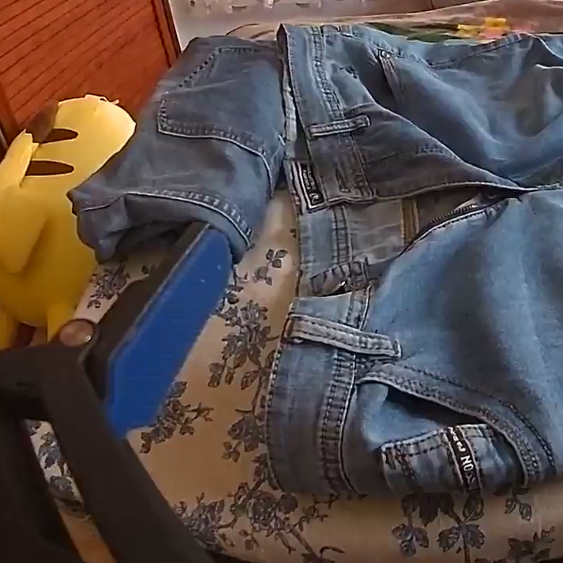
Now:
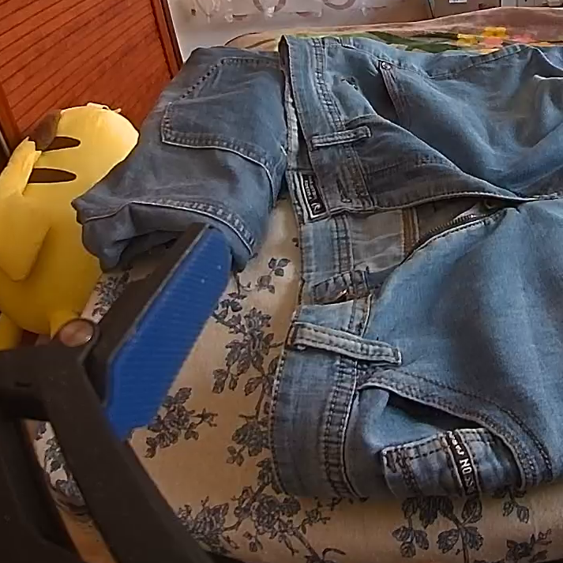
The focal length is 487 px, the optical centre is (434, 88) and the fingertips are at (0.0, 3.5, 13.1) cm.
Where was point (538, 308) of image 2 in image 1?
[541, 300]
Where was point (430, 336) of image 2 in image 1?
[430, 329]
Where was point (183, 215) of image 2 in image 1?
[180, 207]
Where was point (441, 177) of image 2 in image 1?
[442, 166]
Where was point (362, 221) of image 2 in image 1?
[361, 211]
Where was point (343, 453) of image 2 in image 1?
[340, 449]
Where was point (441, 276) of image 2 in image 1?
[441, 267]
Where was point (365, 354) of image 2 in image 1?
[364, 348]
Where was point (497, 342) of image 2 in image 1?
[498, 335]
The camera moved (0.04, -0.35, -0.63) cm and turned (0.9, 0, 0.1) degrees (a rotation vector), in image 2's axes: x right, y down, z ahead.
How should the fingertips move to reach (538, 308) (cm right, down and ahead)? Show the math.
Same point in image 1: (541, 300)
Lens distortion: too large to triangulate
Depth: about 25.6 cm
Right of the camera: about 6.0 cm
Down from the camera: about 12.7 cm
From the fingertips = (right, down, depth) - fingertips = (6.0, 12.7, 25.6) - (0.0, 3.5, 13.1) = (6.0, 9.2, 12.5) cm
Between the fingers? no
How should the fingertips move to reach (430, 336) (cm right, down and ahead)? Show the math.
Same point in image 1: (430, 329)
Lens distortion: too large to triangulate
Depth: about 24.3 cm
Right of the camera: about -0.2 cm
Down from the camera: about 13.6 cm
From the fingertips = (right, down, depth) - fingertips = (-0.2, 13.6, 24.3) - (0.0, 3.5, 13.1) = (-0.2, 10.1, 11.2) cm
Between the fingers? no
